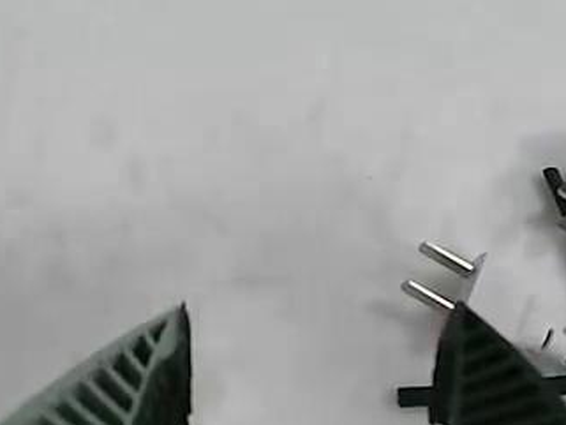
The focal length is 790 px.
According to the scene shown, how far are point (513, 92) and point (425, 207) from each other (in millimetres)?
51

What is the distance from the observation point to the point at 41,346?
211 millimetres

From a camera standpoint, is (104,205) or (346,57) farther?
(346,57)

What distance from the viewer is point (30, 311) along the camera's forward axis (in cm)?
21.4

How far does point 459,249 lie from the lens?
0.23m

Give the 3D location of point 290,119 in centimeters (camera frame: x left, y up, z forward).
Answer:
(-0.2, 2.9, 24.5)

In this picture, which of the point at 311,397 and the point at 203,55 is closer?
the point at 311,397

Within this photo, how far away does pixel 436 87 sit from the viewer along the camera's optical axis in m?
0.25

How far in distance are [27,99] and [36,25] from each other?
0.090 ft

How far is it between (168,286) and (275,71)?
7.8 centimetres

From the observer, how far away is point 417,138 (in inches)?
9.70

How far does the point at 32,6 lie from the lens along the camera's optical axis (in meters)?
0.25

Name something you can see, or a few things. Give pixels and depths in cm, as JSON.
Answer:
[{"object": "desk", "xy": [22, 23], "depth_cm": 24.9}]

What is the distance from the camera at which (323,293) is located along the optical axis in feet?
0.74

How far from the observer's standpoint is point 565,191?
237mm

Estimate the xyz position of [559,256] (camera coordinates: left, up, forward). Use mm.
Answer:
(-79, -12, 236)

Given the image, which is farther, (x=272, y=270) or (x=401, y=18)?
(x=401, y=18)

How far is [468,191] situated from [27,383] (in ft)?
0.45
